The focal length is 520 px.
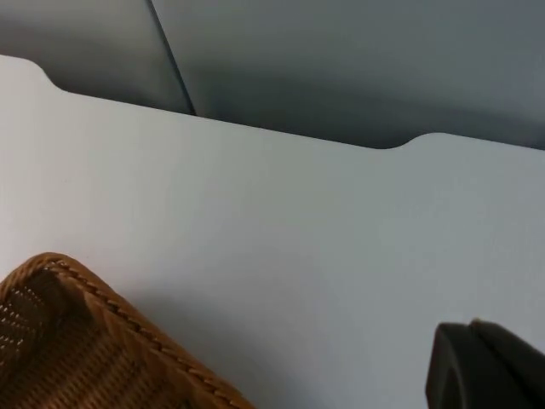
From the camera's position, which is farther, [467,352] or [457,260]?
[457,260]

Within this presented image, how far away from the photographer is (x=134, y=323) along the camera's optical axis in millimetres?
405

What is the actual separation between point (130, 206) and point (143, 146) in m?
0.064

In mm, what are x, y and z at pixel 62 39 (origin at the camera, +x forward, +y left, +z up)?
(566, 226, 194)

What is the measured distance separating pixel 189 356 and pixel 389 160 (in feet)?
0.858

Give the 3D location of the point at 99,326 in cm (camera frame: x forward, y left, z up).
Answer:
(45.7, 15.1, -9.4)

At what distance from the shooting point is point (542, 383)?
9.3 centimetres

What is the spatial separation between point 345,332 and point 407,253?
0.302 feet

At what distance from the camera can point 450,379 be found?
106 millimetres

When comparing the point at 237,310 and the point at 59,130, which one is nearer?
the point at 237,310

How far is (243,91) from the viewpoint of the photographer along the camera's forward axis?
0.572 m

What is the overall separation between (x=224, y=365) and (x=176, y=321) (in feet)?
0.191

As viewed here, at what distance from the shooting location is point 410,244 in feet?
1.560

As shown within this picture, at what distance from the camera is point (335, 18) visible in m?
0.431

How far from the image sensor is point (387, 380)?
0.441 metres

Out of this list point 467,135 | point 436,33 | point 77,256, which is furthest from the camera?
point 467,135

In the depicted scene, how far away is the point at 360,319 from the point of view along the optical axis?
0.457 metres

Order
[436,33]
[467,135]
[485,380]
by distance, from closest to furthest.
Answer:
[485,380] → [436,33] → [467,135]

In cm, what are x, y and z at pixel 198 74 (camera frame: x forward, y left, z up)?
(56.3, 7.9, 15.7)

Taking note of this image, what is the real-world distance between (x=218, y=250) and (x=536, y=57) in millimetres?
313

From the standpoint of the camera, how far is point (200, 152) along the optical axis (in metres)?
0.515

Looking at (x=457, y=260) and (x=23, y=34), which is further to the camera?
(x=23, y=34)

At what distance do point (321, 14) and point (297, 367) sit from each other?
298 mm
